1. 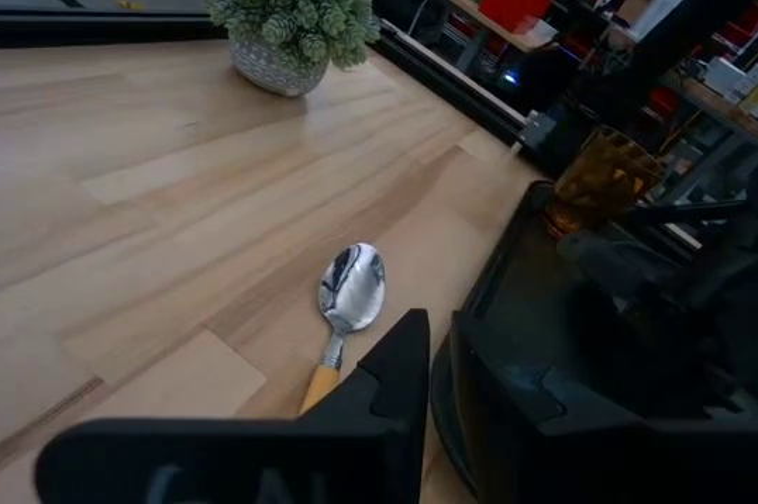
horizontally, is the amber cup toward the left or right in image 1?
right

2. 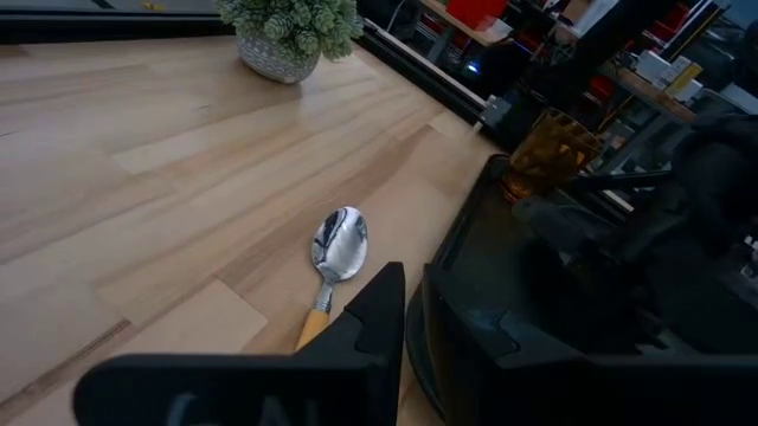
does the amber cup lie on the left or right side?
right

